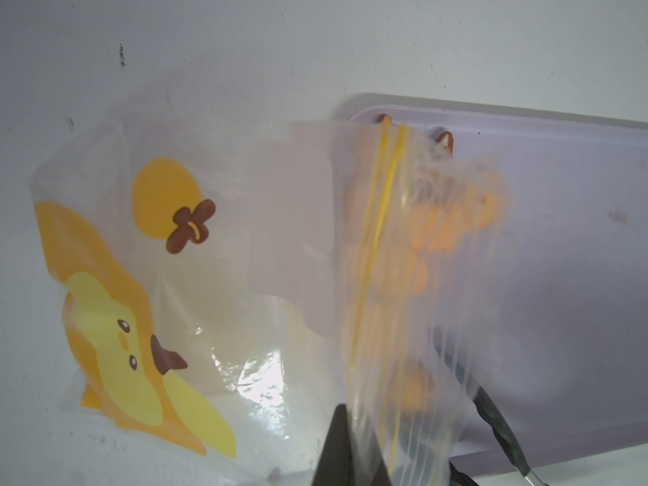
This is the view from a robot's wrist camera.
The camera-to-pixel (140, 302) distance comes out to one hundred sixty-nine millimetres.
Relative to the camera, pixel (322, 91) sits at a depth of two hundred eleven millimetres.
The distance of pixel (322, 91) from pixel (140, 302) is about one hundred eighty-five millimetres.
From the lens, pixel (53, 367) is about one hundred seventy-four millimetres away.
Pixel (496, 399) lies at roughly two hundred nineteen millimetres from the camera.
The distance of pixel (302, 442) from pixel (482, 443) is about one hundred fifty-four millimetres.
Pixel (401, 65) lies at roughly two hundred twenty-one millimetres from the camera.
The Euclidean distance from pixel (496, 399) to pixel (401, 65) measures two hundred seventy millimetres.
